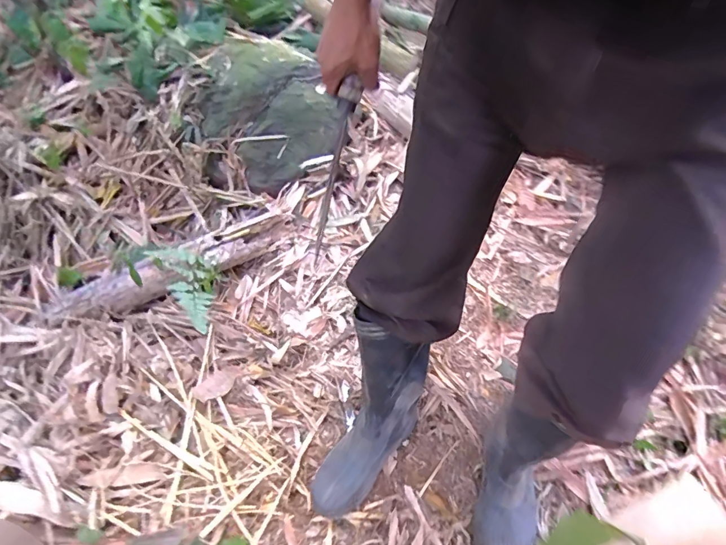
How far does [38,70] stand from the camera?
1.629 meters

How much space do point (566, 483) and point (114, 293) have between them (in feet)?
3.404

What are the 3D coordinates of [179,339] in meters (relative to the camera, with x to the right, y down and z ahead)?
(-0.437, 0.159, 1.032)

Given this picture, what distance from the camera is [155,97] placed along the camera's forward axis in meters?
1.294

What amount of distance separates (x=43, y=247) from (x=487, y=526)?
4.818 feet

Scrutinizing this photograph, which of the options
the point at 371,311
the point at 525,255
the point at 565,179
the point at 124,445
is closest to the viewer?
the point at 371,311

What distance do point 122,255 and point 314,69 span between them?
0.759 metres

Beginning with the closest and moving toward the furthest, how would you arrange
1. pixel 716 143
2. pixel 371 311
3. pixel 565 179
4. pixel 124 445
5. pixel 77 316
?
pixel 716 143, pixel 371 311, pixel 124 445, pixel 77 316, pixel 565 179

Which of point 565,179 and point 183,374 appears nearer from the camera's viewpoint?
point 183,374

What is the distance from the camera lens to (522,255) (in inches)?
45.11

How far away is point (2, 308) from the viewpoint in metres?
1.286

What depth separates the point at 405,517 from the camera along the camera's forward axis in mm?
761

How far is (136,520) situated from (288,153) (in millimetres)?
941

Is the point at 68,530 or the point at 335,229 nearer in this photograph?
the point at 68,530

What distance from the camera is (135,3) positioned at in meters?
1.249

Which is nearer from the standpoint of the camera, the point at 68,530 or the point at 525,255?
the point at 68,530

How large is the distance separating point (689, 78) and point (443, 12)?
0.258 meters

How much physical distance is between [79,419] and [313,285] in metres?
0.567

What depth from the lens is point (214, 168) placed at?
1.297 m

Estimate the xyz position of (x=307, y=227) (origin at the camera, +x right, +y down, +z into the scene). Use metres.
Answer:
(-0.153, -0.125, 1.192)

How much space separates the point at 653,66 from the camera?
0.430 metres

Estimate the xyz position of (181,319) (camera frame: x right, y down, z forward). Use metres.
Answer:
(-0.442, 0.113, 1.054)

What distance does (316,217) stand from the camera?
47.86 inches
